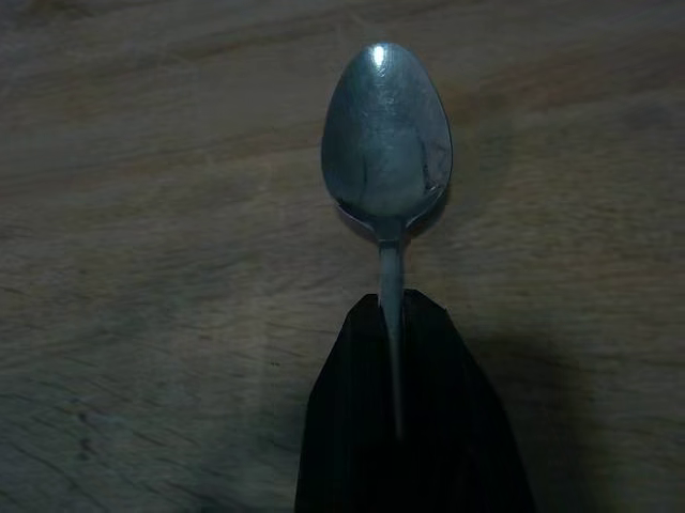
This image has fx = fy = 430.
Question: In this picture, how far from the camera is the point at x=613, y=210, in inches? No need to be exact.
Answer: 4

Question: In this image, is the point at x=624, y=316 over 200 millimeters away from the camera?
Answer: No.

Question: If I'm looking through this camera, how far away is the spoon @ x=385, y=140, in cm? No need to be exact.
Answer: 12

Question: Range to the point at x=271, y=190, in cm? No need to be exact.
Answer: 14

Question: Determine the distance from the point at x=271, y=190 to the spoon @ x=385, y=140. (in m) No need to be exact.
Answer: 0.04

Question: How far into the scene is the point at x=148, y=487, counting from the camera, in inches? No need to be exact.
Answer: 4

